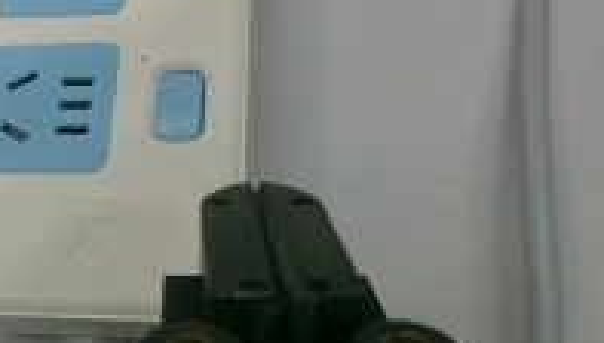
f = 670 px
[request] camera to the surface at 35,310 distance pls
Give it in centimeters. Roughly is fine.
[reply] 13 centimeters
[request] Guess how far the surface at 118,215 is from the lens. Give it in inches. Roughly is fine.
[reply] 6 inches
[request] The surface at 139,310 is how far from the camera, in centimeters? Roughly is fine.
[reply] 13 centimeters
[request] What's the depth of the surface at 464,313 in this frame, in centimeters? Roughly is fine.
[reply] 17 centimeters
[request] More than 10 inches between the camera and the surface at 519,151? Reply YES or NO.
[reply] NO
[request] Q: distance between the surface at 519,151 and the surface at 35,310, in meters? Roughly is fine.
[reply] 0.13 meters
